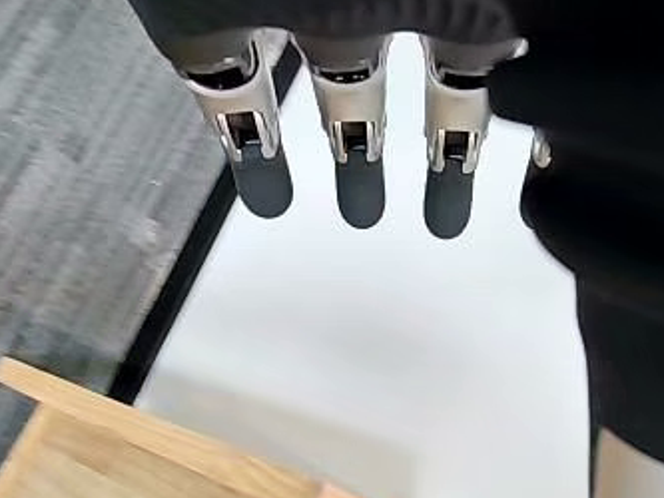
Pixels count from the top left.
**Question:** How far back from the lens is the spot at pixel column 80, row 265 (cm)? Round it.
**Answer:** about 63 cm

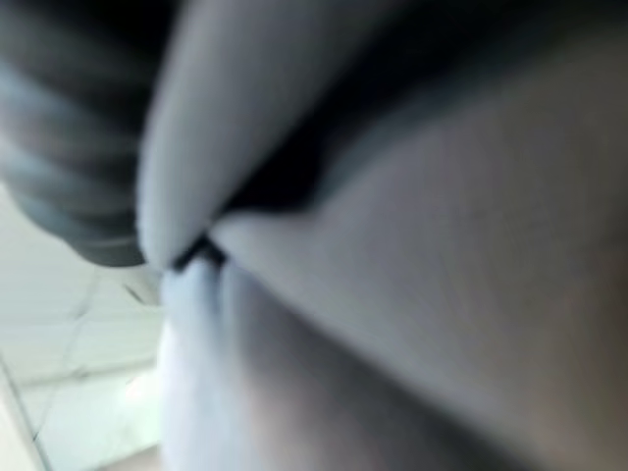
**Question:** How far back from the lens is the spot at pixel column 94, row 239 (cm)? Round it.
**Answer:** about 8 cm

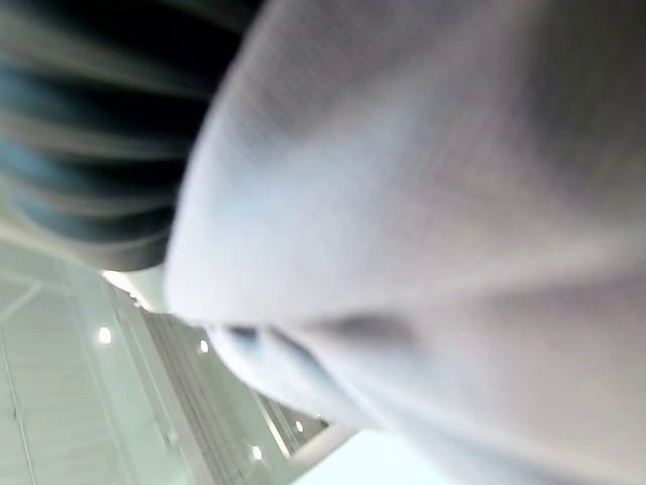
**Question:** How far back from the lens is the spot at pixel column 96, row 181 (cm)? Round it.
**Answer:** about 6 cm

